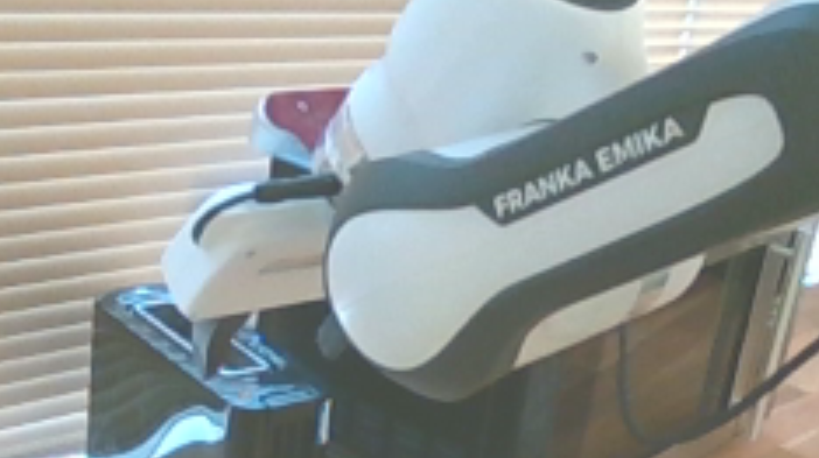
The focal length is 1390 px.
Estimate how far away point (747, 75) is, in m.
0.435
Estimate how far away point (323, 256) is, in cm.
71.4
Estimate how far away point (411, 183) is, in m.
0.530
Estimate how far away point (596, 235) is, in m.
0.483
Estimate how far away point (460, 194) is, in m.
0.513
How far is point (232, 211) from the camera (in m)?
0.654
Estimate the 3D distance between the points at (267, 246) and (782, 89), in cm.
31.0
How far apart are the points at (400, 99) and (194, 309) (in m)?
0.158
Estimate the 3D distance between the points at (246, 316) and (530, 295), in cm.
28.3
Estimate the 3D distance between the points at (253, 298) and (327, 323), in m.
0.142
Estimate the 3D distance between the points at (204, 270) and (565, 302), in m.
0.241
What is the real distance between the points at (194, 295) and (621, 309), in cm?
22.2
